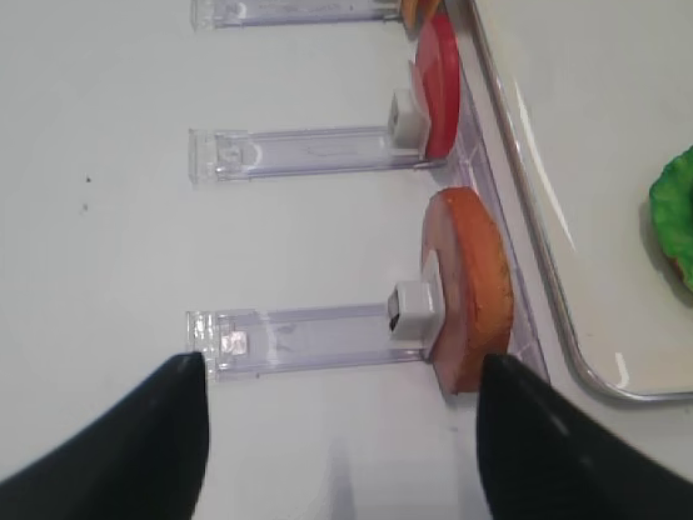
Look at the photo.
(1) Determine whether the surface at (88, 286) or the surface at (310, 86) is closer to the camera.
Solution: surface at (88, 286)
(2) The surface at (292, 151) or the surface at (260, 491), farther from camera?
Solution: surface at (292, 151)
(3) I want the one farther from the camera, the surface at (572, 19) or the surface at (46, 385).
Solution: surface at (572, 19)
